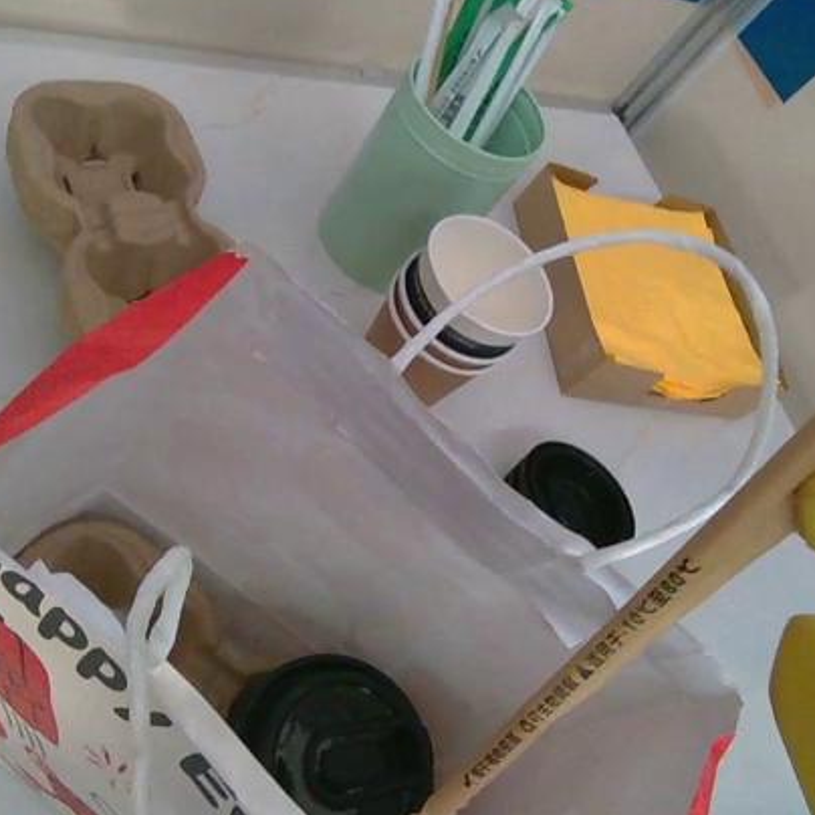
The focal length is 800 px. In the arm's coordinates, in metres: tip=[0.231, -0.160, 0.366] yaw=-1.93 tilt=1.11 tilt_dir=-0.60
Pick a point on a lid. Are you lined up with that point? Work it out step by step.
Lid: at (333, 729)
Where the gripper would land if lowered vertically: (145, 785)
Error right in the picture ≈ 0.089 m
Error up in the picture ≈ 0.034 m
Picture right, in the arm's axes = (cos(yaw), sin(yaw)) = (cos(-1.93), sin(-1.93)) = (-0.352, -0.936)
Picture up, in the arm's axes = (-sin(yaw), cos(yaw)) = (0.936, -0.352)
Move = error right × picture right + error up × picture up = 0.089 × (-0.352, -0.936) + 0.034 × (0.936, -0.352) = (0.000, -0.095) m
Target = tip + move = (0.231, -0.160) + (0.000, -0.095) = (0.231, -0.255) m
Distance to move = √(0.000² + (-0.095)²) = 0.095 m
Lined up (within 0.02 m)? 0.095 ≥ 0.02, so no
